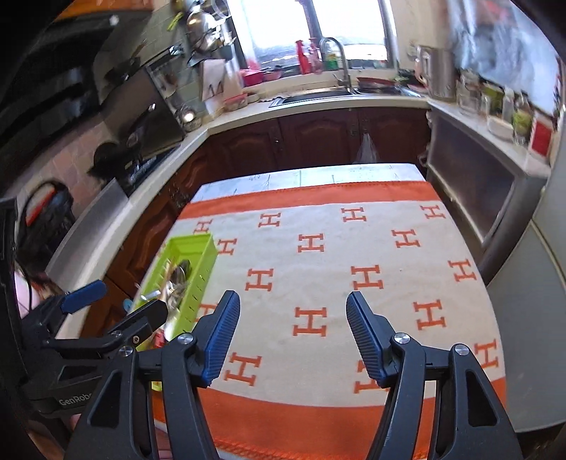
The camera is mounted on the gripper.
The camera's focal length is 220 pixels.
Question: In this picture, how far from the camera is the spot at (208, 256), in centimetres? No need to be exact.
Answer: 39cm

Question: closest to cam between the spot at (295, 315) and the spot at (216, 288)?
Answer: the spot at (295, 315)

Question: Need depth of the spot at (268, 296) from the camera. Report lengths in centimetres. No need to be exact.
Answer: 34cm

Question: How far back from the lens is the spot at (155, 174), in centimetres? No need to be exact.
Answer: 63cm

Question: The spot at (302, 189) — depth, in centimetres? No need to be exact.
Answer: 52cm

